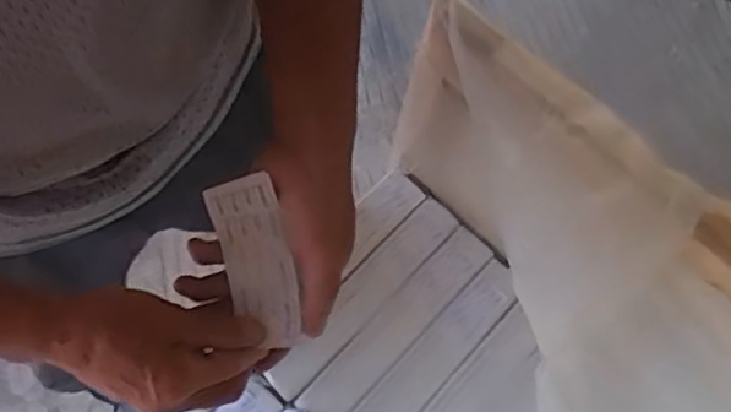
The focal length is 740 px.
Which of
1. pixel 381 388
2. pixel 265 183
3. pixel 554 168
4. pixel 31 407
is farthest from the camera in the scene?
pixel 31 407

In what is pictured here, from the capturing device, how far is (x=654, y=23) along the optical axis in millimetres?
1789

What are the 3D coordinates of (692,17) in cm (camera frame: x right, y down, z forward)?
(80.0, -46.0, 180.5)

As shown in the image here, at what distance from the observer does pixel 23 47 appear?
1.143 ft

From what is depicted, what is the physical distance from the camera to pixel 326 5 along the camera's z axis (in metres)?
0.494

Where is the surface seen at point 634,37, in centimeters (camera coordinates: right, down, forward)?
(64.9, -40.6, 177.7)

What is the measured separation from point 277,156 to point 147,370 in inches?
6.01

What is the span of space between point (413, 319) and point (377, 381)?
0.089 m

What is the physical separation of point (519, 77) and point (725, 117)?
1181 millimetres

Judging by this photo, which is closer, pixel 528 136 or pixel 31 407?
pixel 528 136

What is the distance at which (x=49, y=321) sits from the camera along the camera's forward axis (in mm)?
421

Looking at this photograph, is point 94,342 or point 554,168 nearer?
point 94,342

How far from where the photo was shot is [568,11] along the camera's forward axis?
5.906ft

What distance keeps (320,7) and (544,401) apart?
0.475 meters

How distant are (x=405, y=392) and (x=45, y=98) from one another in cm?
62.4

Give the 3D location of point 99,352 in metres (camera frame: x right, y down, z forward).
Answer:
(-0.154, 0.085, 0.428)

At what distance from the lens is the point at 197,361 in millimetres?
444

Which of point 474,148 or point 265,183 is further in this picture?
point 474,148

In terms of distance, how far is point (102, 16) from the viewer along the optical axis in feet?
1.141

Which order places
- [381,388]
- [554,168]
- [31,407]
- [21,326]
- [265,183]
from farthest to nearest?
1. [31,407]
2. [381,388]
3. [554,168]
4. [265,183]
5. [21,326]

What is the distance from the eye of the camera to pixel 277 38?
1.597 feet

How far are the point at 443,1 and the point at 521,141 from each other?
153 millimetres

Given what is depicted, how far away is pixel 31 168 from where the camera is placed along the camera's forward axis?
1.406 ft
